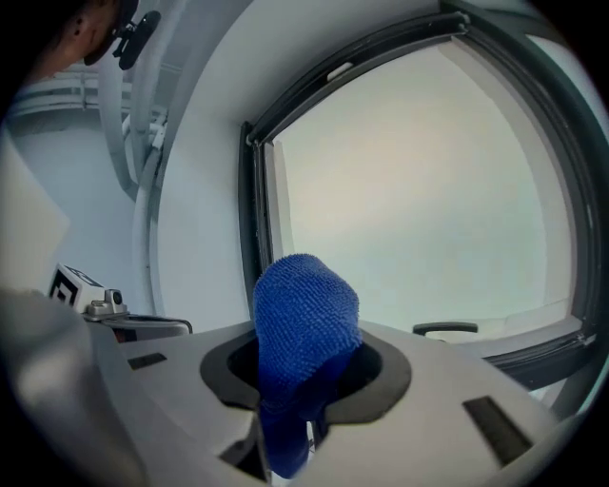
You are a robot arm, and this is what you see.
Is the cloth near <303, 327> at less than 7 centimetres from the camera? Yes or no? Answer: Yes.
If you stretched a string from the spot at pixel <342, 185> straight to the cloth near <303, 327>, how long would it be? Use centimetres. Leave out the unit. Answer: 36.0
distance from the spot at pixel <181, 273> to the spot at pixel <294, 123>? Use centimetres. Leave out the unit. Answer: 64.0
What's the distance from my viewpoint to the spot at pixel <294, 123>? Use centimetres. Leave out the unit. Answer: 45.9
